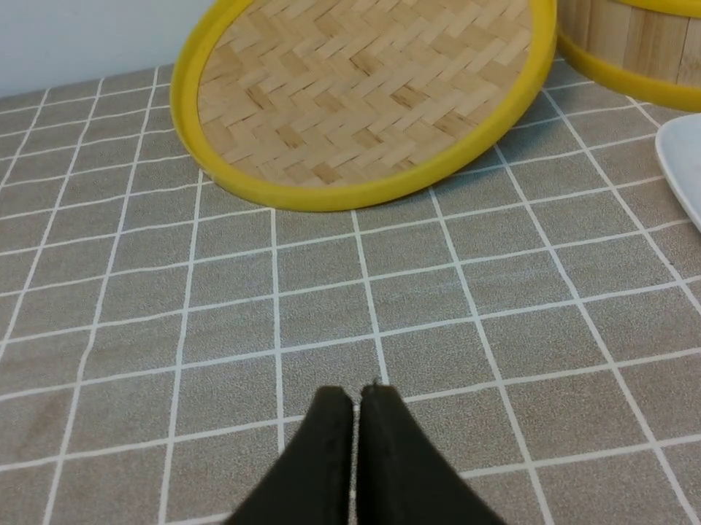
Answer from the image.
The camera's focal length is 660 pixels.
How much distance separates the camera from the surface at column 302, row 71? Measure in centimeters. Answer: 47.7cm
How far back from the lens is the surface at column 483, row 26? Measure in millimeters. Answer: 439mm
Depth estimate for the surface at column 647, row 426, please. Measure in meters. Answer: 0.258m
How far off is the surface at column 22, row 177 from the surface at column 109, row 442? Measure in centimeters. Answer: 25.7cm
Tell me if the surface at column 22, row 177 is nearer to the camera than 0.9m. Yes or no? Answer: yes
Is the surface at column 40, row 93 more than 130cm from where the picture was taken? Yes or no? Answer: no
